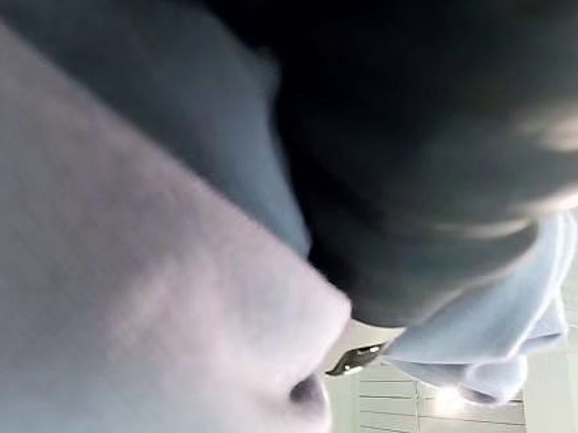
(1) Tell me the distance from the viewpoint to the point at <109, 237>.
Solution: 53 millimetres
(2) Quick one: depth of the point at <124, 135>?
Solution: 56 millimetres
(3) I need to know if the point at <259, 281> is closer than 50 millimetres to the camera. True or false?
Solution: false
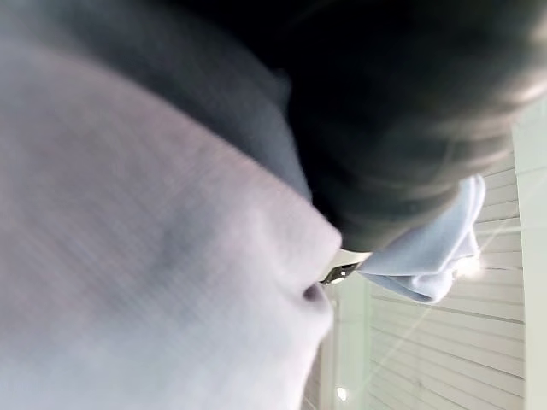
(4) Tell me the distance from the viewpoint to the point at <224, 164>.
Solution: 58 millimetres
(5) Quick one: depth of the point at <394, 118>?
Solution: 61 millimetres
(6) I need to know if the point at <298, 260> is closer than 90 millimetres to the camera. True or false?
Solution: true
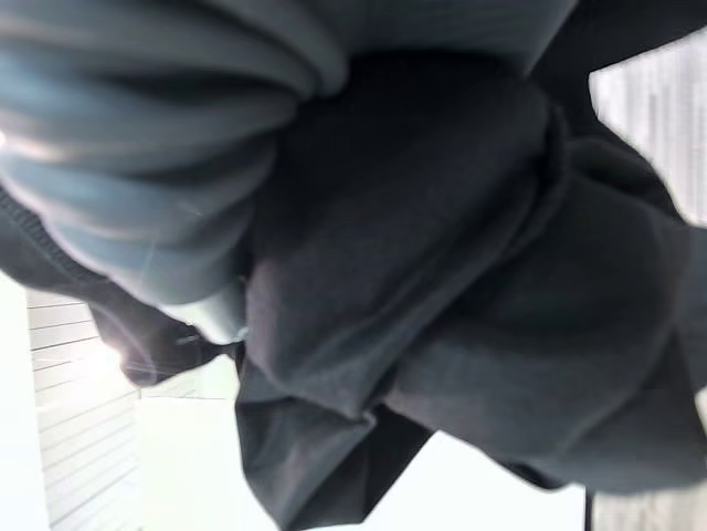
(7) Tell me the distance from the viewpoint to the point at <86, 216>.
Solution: 61 millimetres
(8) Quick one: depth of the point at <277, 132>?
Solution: 71 millimetres
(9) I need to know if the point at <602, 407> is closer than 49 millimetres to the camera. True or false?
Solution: false
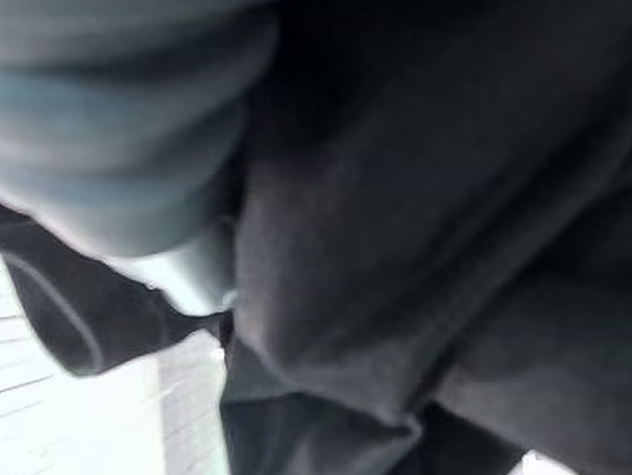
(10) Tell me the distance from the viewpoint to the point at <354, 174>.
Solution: 71 millimetres
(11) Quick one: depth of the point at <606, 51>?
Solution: 69 millimetres
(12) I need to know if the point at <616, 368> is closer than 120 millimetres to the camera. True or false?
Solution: true
